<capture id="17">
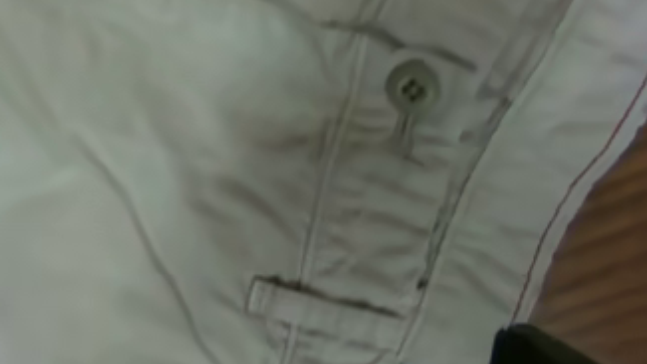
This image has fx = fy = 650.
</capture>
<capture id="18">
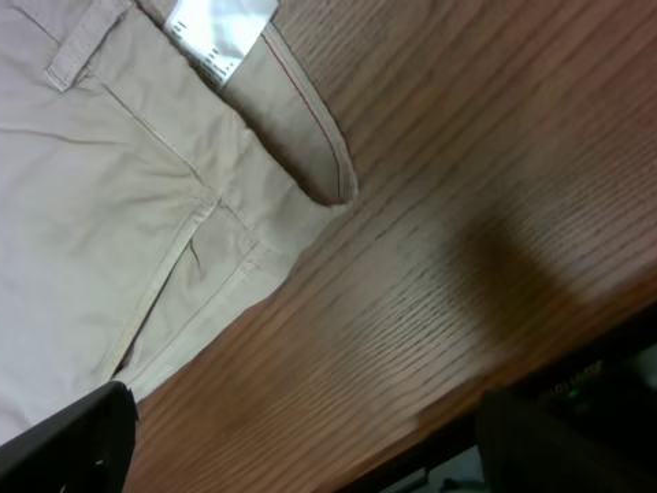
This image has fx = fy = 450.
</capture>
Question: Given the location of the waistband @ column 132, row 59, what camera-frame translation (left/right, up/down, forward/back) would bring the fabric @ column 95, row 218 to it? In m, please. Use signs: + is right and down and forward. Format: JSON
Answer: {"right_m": 0.035, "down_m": -0.076, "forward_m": -0.036}

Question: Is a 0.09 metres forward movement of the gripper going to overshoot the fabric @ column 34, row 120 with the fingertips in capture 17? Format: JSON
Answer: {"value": false}

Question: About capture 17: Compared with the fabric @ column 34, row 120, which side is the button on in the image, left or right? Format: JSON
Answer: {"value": "right"}

